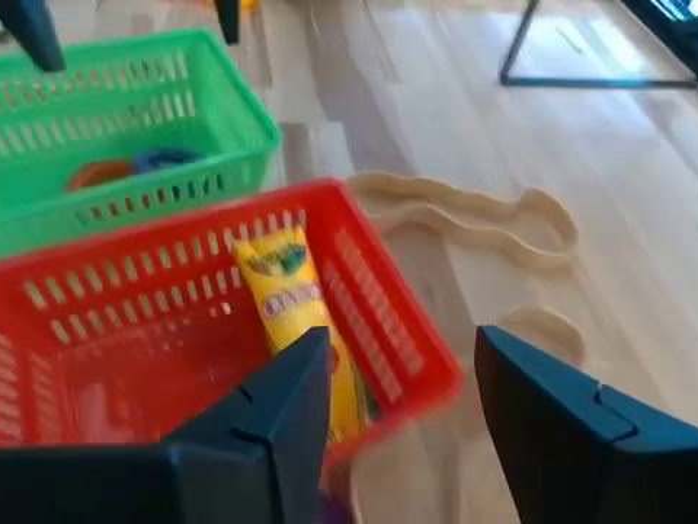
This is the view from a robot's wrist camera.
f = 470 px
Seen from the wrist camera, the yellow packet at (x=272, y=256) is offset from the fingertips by 0.052 meters left.
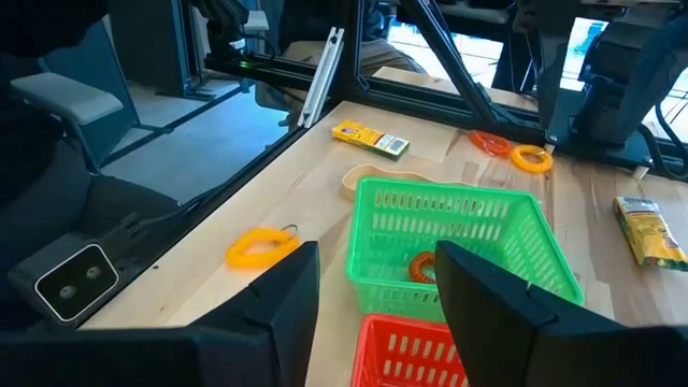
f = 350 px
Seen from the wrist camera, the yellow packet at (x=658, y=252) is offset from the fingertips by 0.258 meters right.
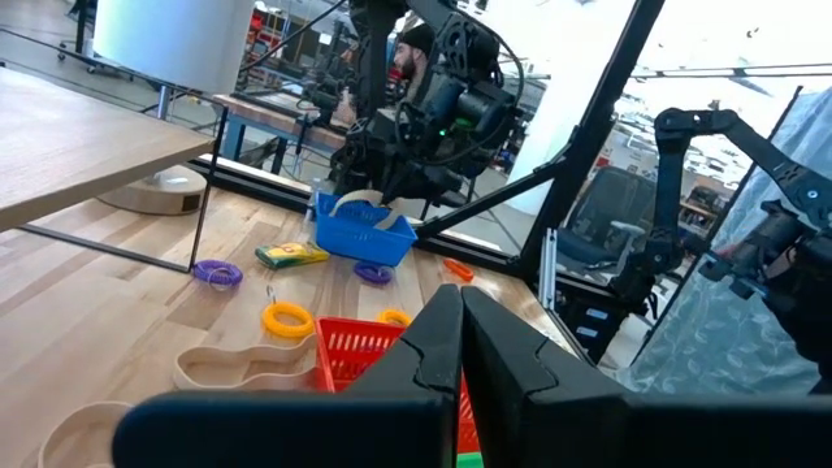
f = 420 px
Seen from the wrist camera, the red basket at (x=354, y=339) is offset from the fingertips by 0.067 meters left.
